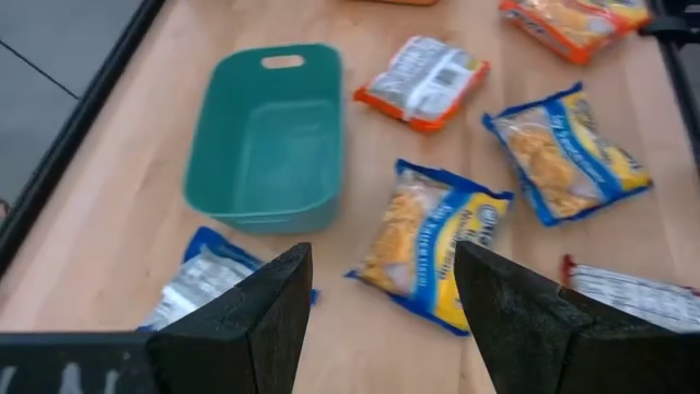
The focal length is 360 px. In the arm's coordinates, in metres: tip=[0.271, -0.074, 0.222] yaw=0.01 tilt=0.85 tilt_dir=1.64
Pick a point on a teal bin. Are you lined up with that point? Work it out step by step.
Teal bin: at (268, 137)
Going straight down, the gripper lands at: (383, 348)
Error right in the image ~ -0.131 m
Error up in the image ~ 0.243 m
Image right, in the arm's axes = (cos(yaw), sin(yaw)) = (cos(0.01), sin(0.01)) = (1.000, 0.010)
Image up, in the arm's axes = (-sin(yaw), cos(yaw)) = (-0.010, 1.000)
Move = error right * image right + error up * image up = -0.131 * (1.000, 0.010) + 0.243 * (-0.010, 1.000) = (-0.133, 0.242) m
Target = tip + move = (0.271, -0.074) + (-0.133, 0.242) = (0.138, 0.168) m
Distance to move = sqrt((-0.133)**2 + 0.242**2) = 0.276 m
Lined up (within 0.02 m)? 0.276 >= 0.02, so no
